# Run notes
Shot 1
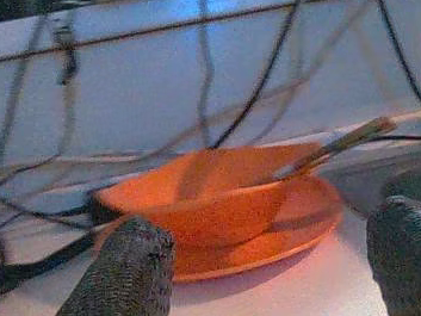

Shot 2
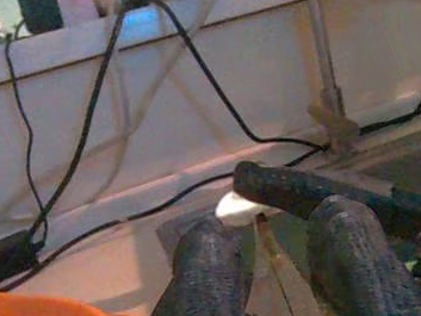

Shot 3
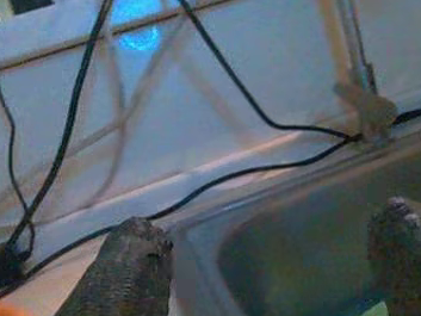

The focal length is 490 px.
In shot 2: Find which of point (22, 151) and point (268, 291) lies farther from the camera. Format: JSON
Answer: {"result": "point (22, 151)"}
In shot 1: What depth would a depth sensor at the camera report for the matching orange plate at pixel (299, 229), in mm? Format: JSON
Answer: {"result_mm": 411}
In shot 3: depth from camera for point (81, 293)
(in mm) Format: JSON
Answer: {"result_mm": 73}
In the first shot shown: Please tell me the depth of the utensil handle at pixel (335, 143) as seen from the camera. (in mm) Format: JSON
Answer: {"result_mm": 349}
